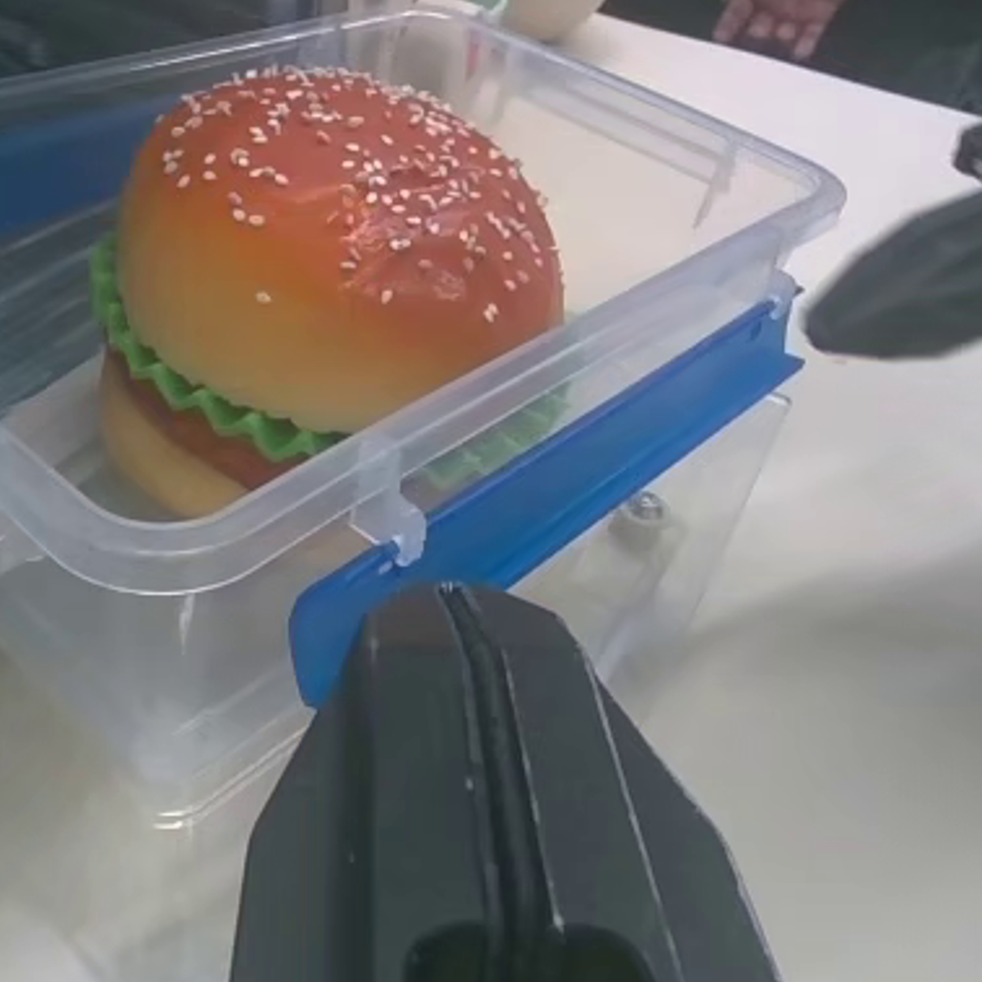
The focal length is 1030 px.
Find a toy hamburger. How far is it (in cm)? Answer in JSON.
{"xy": [331, 250], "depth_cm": 17.3}
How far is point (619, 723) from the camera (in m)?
0.072
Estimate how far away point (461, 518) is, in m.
0.153
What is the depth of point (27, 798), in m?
0.199
